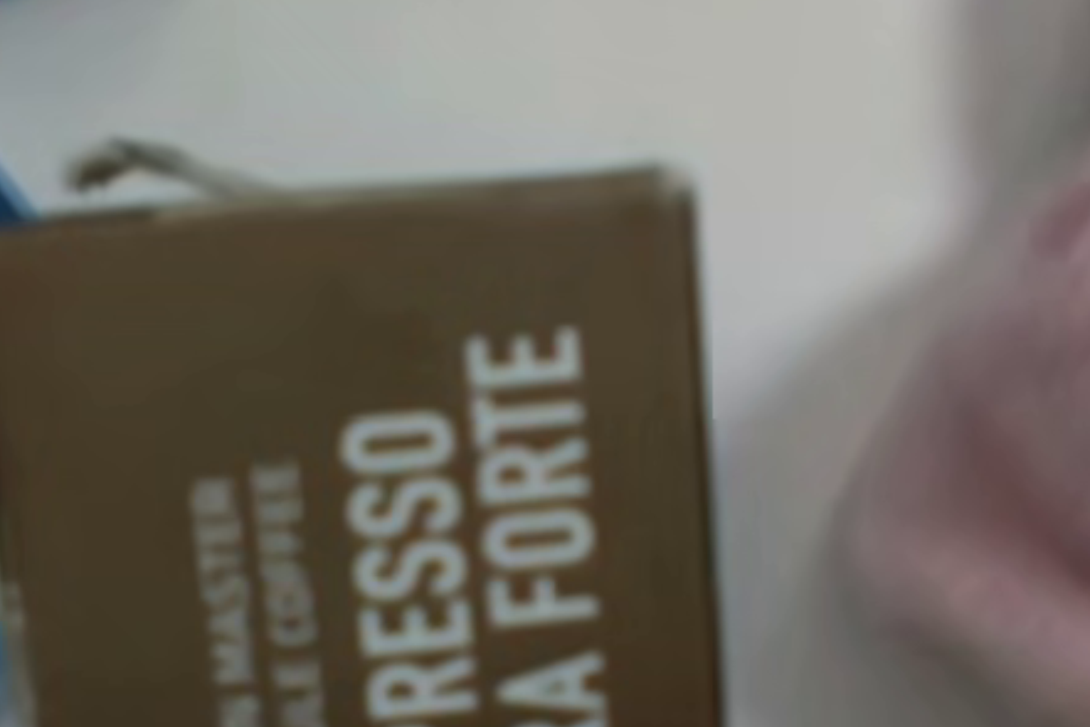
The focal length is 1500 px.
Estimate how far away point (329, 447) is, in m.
0.073
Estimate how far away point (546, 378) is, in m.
0.073
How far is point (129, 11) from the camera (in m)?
0.284
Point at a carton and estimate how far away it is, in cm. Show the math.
Position in the image: (351, 661)
Opposite edges: (15, 684), (719, 642)
Apparent span = sqrt((719 - 15)^2 + (684 - 642)^2) = 705 px
Physical span: about 3.5 cm
Depth = focal length * physical span / apparent span = 1500 * 3.5 / 705 = 7.4 cm
